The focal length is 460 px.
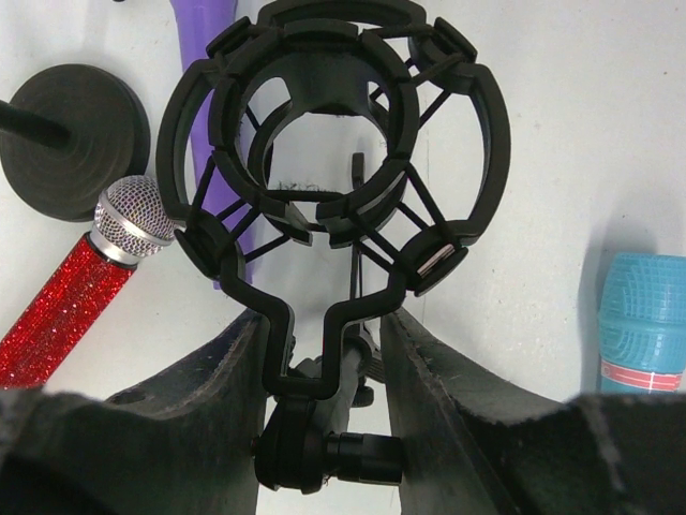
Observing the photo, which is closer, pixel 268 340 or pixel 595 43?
pixel 268 340

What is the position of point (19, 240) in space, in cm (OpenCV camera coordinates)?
(-23.7, -1.2, 32.8)

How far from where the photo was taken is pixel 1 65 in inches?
13.07

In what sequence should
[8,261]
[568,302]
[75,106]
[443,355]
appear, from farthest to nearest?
[8,261] > [75,106] > [568,302] > [443,355]

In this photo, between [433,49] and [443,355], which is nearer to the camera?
[443,355]

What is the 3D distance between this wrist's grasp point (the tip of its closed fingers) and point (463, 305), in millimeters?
164

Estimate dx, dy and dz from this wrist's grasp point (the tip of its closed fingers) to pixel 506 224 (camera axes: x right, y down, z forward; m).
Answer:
(0.107, -0.038, 0.140)

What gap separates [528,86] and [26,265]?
1.203ft

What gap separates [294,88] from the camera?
0.136 metres

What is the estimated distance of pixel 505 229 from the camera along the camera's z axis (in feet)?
0.950

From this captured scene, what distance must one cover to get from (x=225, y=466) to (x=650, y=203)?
0.954 ft

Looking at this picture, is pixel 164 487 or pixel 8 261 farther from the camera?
pixel 8 261

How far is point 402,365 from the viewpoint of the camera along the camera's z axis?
123 mm

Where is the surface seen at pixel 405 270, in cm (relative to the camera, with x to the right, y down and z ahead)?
(1.6, 0.3, 11.6)

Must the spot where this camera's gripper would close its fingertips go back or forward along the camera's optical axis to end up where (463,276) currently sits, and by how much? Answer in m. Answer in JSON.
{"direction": "forward", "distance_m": 0.143}

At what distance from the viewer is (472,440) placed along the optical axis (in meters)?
0.066

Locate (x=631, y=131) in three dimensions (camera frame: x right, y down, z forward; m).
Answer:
(0.174, -0.076, 0.282)

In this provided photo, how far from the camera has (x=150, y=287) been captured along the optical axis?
0.316m

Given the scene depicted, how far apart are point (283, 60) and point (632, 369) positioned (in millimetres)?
245

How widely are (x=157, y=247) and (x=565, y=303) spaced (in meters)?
0.254

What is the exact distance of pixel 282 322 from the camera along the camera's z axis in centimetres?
11.8

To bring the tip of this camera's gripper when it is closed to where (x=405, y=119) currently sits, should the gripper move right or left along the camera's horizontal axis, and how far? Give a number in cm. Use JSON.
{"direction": "right", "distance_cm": 2.0}

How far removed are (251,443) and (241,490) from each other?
1.4 cm

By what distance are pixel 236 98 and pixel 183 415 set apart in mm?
84

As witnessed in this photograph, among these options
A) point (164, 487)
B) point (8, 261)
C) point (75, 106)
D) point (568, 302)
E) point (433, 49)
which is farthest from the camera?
point (8, 261)

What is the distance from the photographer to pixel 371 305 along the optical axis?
11.6 cm

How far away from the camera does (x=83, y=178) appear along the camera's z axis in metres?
0.304
